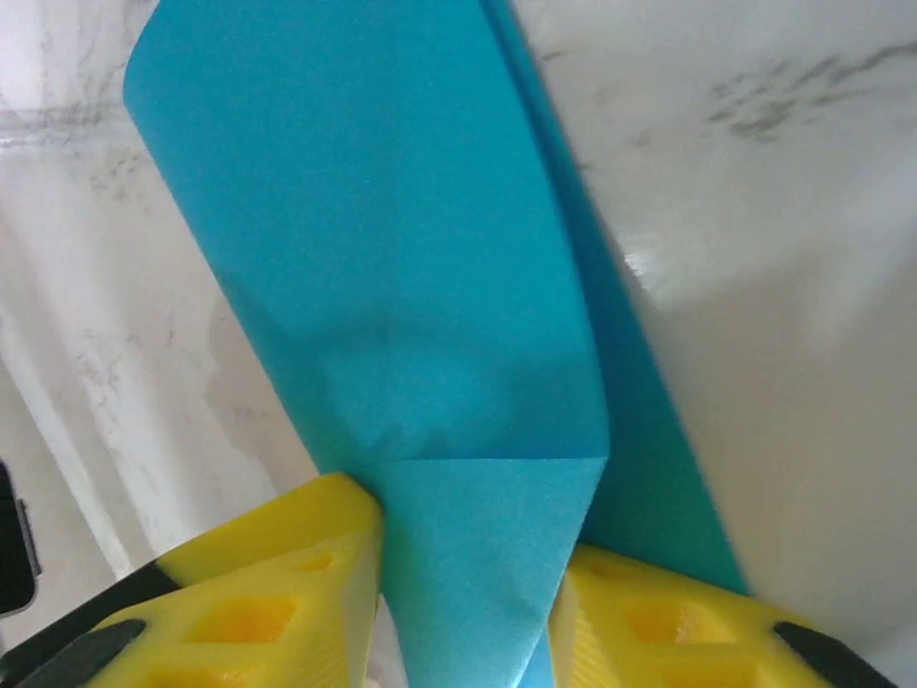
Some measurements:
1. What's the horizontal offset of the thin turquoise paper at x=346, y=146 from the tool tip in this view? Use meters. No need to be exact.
0.02 m left.
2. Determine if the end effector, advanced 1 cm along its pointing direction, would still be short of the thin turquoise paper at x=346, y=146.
Yes.
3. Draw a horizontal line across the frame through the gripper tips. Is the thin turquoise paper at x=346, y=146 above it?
Yes.
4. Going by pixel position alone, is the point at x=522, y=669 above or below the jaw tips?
Below.
